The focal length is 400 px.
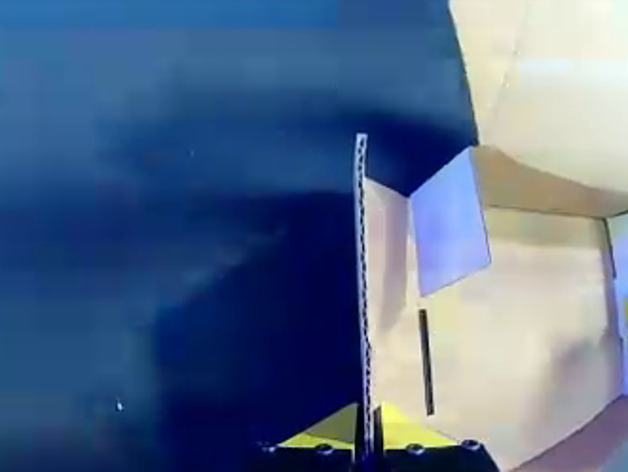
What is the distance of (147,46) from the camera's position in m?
0.129

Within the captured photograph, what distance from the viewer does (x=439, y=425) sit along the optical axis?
14.1cm

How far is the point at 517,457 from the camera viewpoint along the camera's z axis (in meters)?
0.155

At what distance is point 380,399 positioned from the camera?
0.135 meters

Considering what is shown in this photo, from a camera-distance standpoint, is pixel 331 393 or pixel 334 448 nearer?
pixel 334 448

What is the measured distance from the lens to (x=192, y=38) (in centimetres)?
13.8

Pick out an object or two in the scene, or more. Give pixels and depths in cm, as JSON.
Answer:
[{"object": "dark slit", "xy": [425, 363], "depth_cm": 14.6}]

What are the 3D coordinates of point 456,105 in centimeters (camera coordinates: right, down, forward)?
(7.1, -6.9, 19.0)

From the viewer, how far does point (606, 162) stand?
0.532 feet

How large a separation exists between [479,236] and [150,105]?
0.391 feet

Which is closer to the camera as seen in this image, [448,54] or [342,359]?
[342,359]

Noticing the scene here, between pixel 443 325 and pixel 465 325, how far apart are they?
1.3cm

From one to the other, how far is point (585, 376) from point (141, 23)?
29.1cm

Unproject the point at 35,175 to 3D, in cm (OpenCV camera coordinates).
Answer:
(-9.1, -2.1, 10.6)

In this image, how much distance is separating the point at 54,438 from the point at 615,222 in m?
0.327

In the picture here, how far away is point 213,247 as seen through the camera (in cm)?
12.7

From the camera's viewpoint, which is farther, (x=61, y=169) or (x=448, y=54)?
(x=448, y=54)

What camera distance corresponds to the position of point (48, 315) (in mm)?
101
